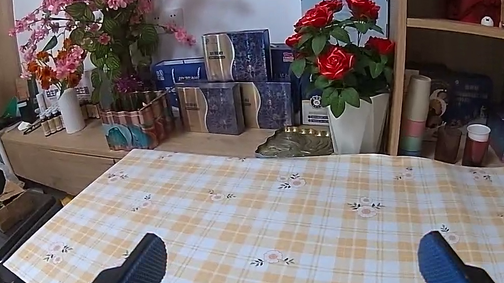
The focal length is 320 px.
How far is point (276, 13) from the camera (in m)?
1.020
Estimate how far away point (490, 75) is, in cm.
89.0
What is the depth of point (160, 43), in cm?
117.4
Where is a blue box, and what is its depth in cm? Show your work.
Pixel: (234, 55)
Endpoints: (236, 31), (236, 81)
Span in pixels = 81 − 31 = 50 px
Physical span ≈ 15.7 cm
Distance from the camera = focal length × physical span / span in pixels = 320 × 15.7 / 50 = 100.5 cm
